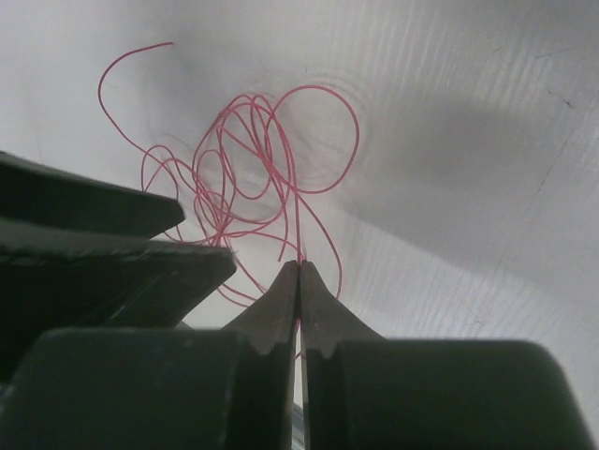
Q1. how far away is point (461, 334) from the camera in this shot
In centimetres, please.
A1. 17.1 cm

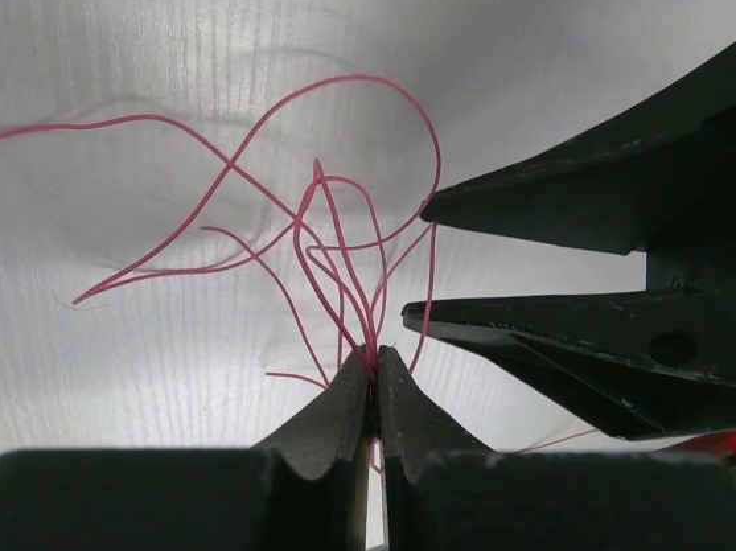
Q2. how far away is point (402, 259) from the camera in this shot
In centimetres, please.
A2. 21.1 cm

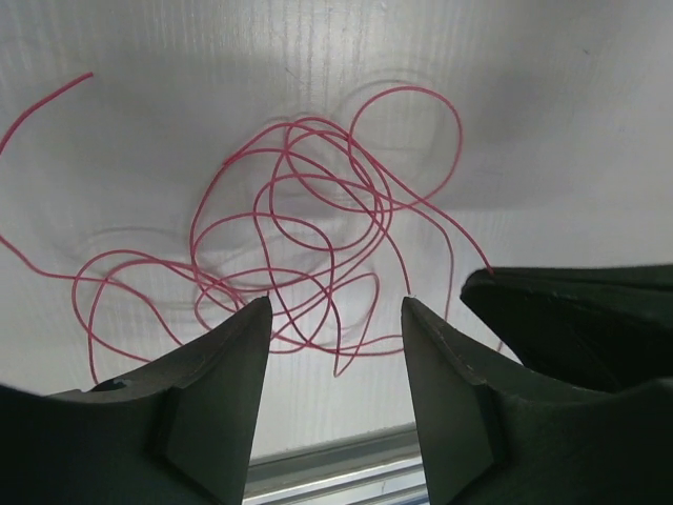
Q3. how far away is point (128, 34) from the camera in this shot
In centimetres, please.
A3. 12.3 cm

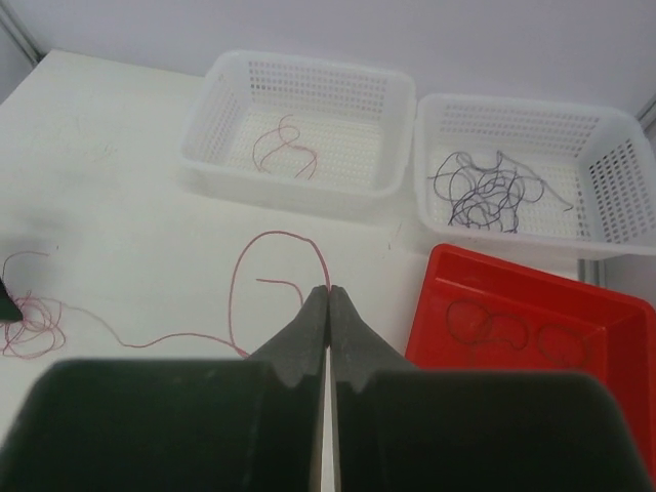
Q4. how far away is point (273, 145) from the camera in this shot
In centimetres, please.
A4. 73.8 cm

